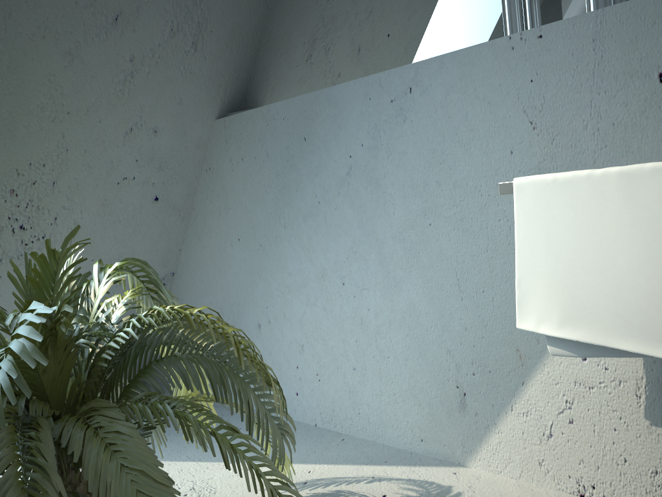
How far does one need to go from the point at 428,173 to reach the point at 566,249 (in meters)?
0.54

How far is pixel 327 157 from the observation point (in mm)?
1939

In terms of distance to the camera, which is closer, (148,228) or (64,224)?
(64,224)

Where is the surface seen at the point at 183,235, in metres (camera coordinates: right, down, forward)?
(-0.66, -0.06, 2.58)

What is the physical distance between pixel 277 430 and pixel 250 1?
1.53m

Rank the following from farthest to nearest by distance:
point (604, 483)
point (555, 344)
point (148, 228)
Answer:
1. point (148, 228)
2. point (604, 483)
3. point (555, 344)

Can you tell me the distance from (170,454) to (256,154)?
3.82 ft

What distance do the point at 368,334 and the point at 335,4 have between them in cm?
113

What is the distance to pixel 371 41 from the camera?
6.18 ft

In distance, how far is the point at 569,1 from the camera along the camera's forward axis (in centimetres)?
146

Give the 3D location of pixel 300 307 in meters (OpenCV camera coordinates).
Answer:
(-0.11, 0.22, 2.15)

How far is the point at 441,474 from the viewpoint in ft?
5.71

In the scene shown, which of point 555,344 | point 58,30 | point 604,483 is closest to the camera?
point 555,344

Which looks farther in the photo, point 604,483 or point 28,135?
point 28,135

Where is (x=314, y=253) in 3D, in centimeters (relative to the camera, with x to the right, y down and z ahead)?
(-6, 2, 206)

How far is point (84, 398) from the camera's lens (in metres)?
1.24

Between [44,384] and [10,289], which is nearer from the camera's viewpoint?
[44,384]

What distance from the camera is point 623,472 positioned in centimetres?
145

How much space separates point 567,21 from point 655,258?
0.61 meters

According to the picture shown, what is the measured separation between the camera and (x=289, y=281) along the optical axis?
7.13 ft

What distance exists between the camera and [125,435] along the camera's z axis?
103 cm

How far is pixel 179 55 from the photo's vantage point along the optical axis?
79.5 inches

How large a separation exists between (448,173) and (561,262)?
1.59 ft
